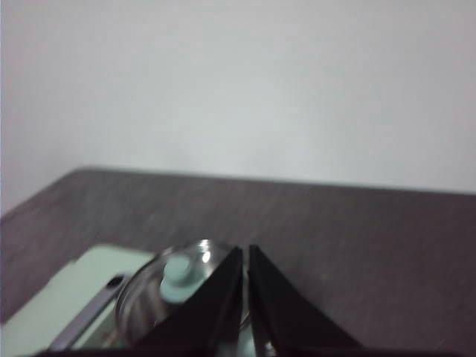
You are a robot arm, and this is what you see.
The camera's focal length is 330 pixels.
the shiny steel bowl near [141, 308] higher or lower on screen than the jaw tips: lower
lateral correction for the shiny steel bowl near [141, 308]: left
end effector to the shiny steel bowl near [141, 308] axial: 0.208 m
